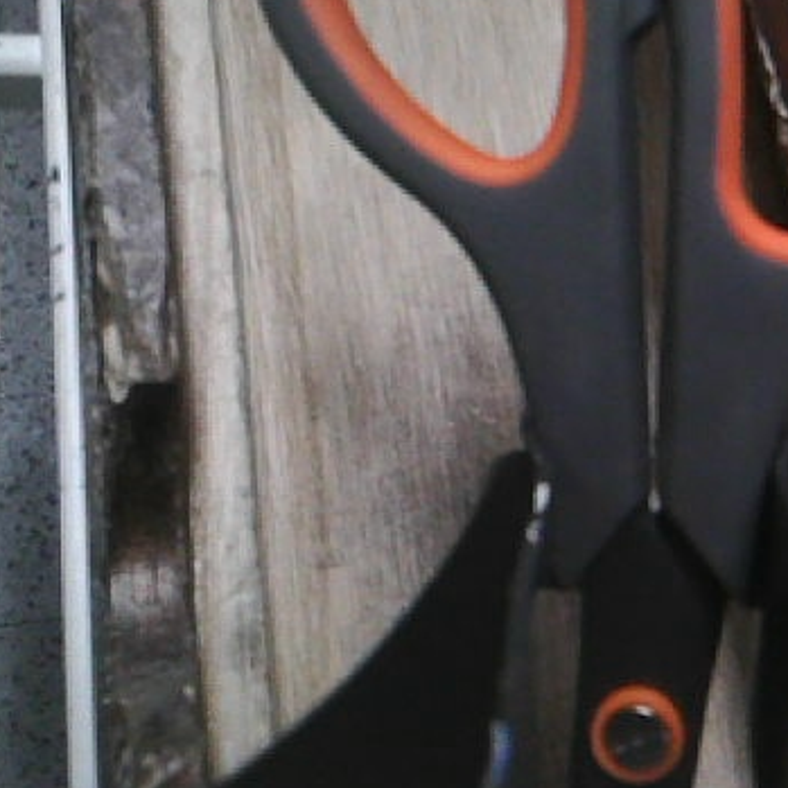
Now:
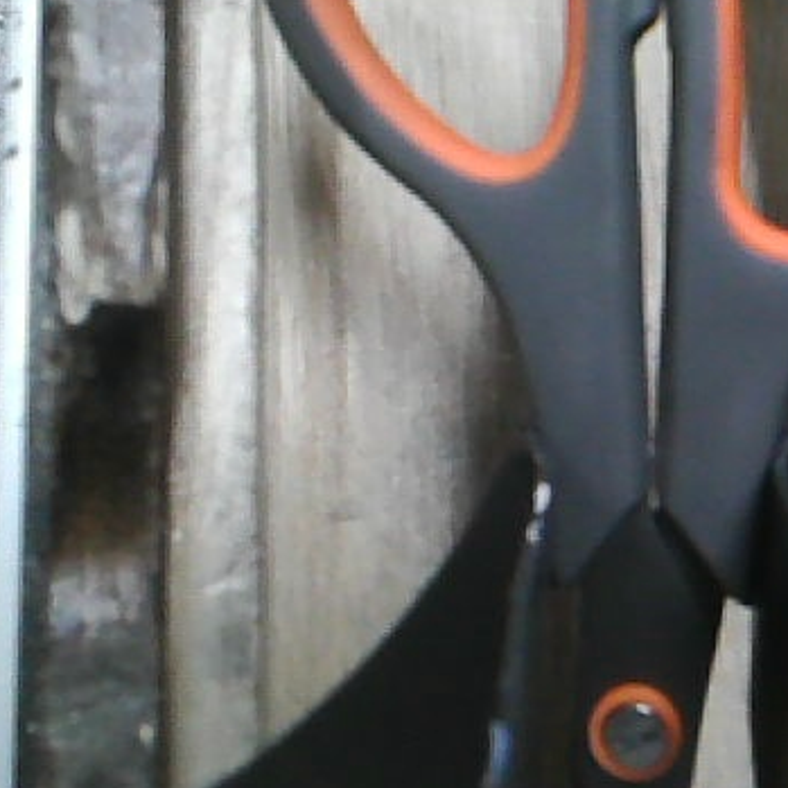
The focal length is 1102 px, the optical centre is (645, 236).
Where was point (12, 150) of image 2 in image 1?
[60, 295]
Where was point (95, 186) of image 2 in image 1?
[127, 306]
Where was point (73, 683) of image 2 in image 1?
[133, 662]
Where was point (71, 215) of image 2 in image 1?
[111, 327]
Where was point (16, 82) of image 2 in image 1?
[60, 247]
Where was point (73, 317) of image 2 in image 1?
[117, 397]
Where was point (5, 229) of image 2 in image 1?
[58, 354]
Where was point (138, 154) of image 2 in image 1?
[154, 282]
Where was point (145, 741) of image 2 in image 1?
[189, 696]
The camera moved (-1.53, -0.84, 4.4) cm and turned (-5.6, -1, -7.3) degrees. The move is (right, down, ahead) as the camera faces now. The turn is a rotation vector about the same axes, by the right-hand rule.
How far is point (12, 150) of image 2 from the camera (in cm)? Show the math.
In image 1: (60, 295)
Lens distortion: small
Corrected for the turn = (60, 295) rotated by (5.6, 1, 7.3) degrees = (87, 114)
Parallax in x = 87 - 12 = 75 px
Pixels from centre = 87 - 645 = -558 px
Depth = (focal length * move right - pixels from centre * move ahead) / parallax = (1102 * (-1.53) - (-558) * 4.4) / 75 = (-1686.06 - (-2455.2)) / 75 = 769.14 / 75 = 10.3 cm
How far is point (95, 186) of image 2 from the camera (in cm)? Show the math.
In image 1: (127, 306)
Lens distortion: small
Corrected for the turn = (127, 306) rotated by (5.6, 1, 7.3) degrees = (152, 134)
Parallax in x = 152 - 95 = 57 px
Pixels from centre = 152 - 645 = -493 px
Depth = (focal length * move right - pixels from centre * move ahead) / parallax = (1102 * (-1.53) - (-493) * 4.4) / 57 = (-1686.06 - (-2169.2)) / 57 = 483.14 / 57 = 8.5 cm
